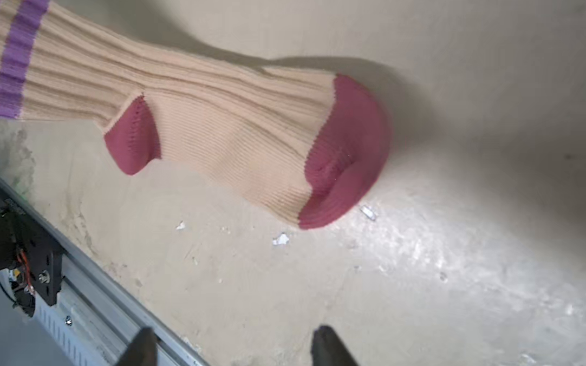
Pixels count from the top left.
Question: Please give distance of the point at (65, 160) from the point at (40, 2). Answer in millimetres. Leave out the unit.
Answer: 168

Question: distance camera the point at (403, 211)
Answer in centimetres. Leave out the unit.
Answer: 16.8

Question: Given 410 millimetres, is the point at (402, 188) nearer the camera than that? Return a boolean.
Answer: True

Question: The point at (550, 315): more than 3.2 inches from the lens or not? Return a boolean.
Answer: True

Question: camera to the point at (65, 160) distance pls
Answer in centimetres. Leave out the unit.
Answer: 31.3

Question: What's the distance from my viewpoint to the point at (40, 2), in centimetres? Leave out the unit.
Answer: 18.1

